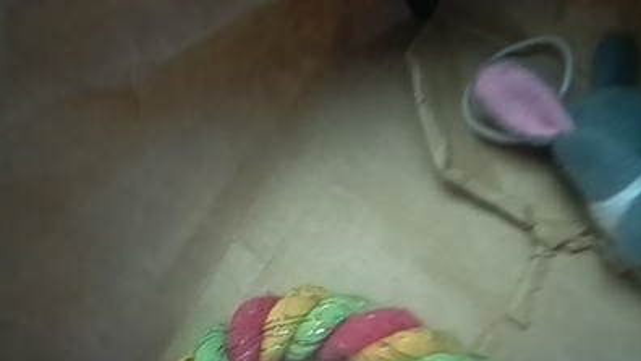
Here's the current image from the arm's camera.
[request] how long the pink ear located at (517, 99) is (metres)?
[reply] 0.025 m
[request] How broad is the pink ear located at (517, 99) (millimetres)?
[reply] 15 mm
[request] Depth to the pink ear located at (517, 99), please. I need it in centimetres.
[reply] 13.1 cm
